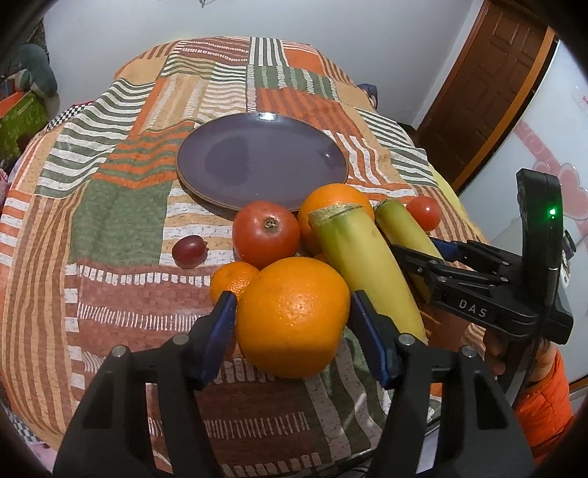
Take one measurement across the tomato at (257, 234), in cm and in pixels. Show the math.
Physical size: about 4.7 cm
Edge pixels: (233, 245), (296, 219)
Apparent size = sqrt((296 - 233)^2 + (245 - 219)^2) = 68 px
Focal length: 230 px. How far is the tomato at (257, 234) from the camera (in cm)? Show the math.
Depth = focal length * physical size / apparent size = 230 * 4.7 / 68 = 15.9 cm
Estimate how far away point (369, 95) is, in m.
1.268
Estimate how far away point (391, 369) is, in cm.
6.2
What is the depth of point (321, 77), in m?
0.458
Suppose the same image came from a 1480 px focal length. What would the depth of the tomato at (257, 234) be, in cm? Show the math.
Depth = focal length * physical size / apparent size = 1480 * 4.7 / 68 = 102.3 cm
